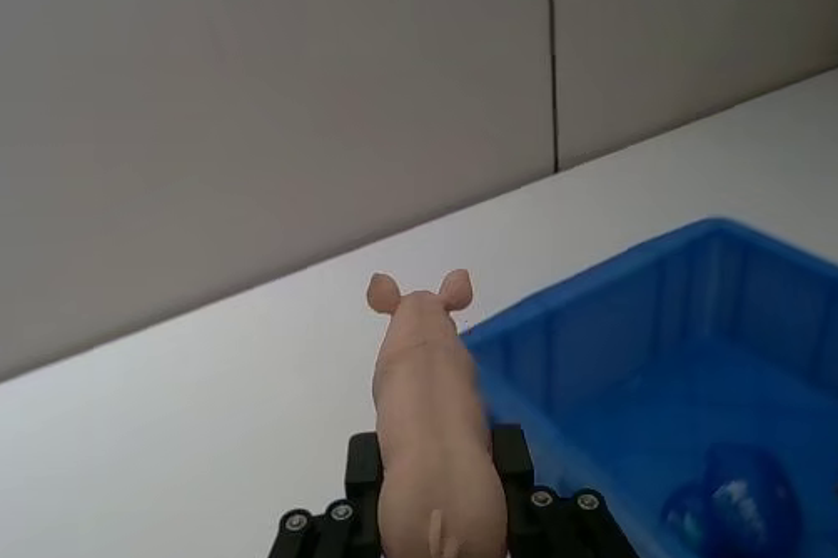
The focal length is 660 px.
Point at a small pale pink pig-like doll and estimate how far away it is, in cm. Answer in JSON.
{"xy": [441, 510], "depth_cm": 14.8}
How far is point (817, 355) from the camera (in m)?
0.313
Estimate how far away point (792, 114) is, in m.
0.633
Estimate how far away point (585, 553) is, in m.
0.142
